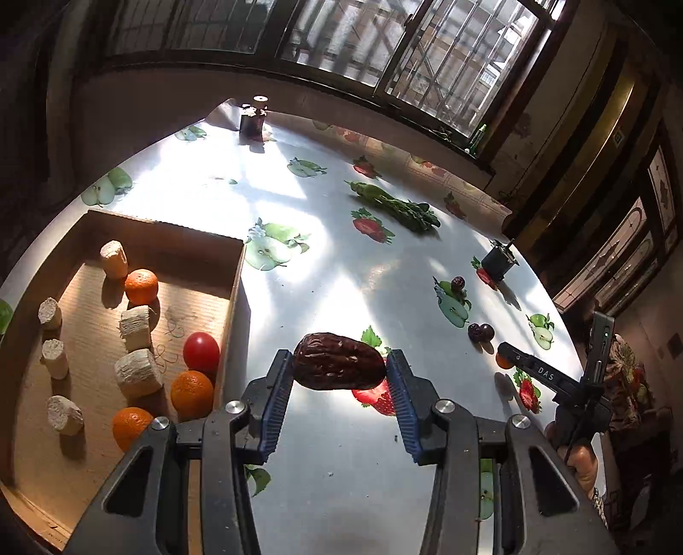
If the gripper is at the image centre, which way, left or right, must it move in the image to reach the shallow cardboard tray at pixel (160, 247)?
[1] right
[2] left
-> [2] left
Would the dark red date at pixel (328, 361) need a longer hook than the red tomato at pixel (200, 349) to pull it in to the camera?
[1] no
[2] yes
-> [1] no
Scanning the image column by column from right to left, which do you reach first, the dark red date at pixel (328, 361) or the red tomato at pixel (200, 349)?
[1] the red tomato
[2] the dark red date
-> [2] the dark red date
